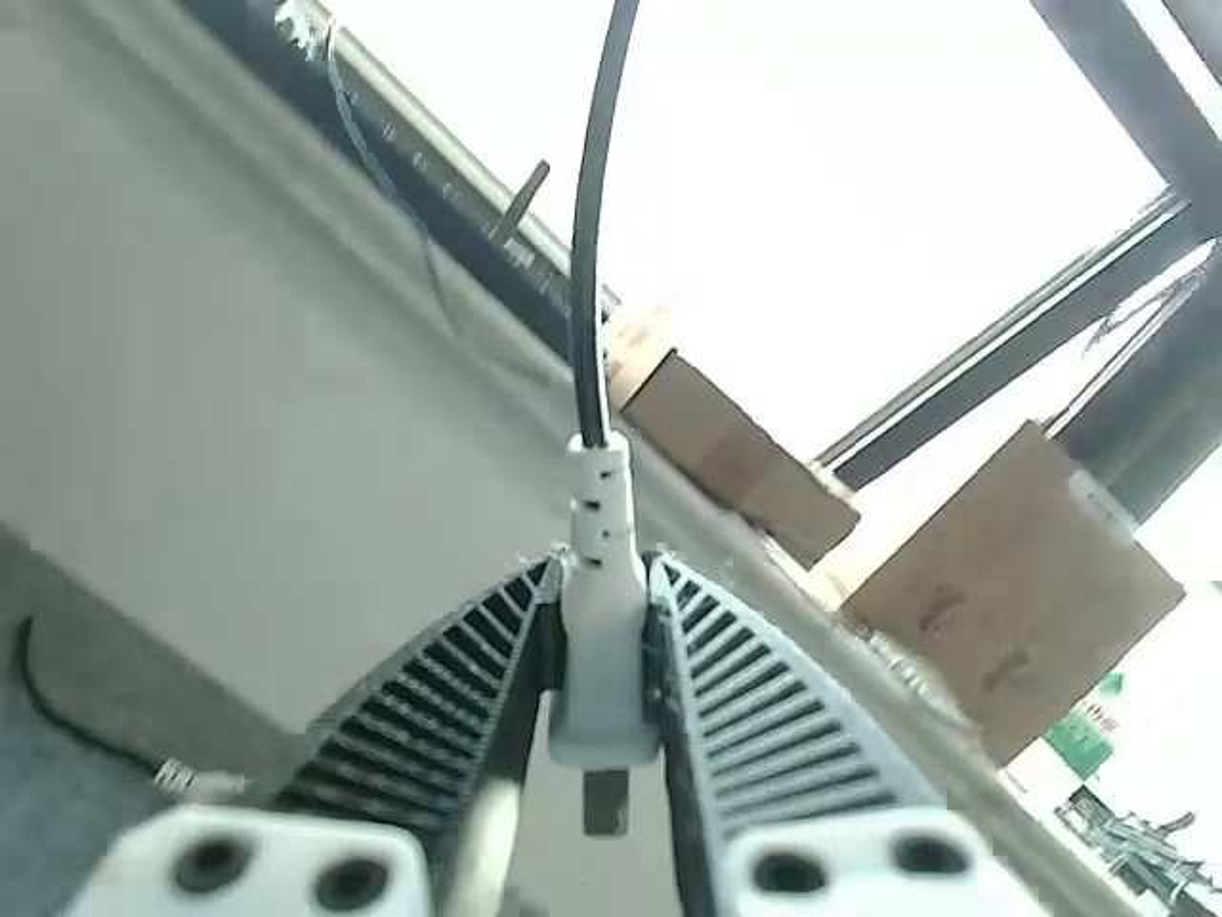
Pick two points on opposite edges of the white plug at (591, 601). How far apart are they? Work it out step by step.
Real size ≈ 1.2 cm
Endpoints: (560, 601), (646, 601)
Size in the image = 646 − 560 = 86 px
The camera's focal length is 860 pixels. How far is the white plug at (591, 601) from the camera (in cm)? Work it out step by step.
Depth = focal length × real size / size in the image = 860 × 1.2 / 86 = 12.0 cm
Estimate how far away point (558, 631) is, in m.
0.123
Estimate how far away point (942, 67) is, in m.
0.964
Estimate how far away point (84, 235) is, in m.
0.587
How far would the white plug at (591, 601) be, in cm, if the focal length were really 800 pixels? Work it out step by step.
Depth = focal length × real size / size in the image = 800 × 1.2 / 86 = 11.2 cm
